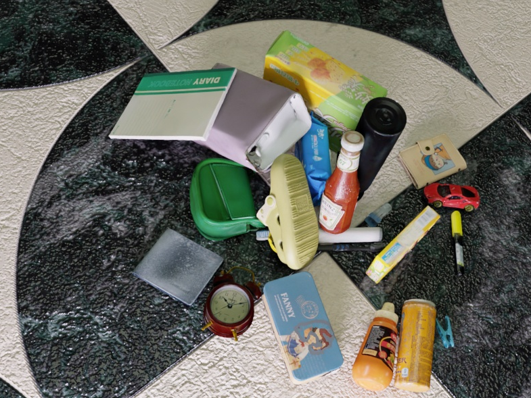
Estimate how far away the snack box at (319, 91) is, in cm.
110.5
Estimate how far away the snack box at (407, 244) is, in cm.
107.2
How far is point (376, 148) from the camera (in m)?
0.998
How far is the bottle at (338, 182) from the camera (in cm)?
100.3
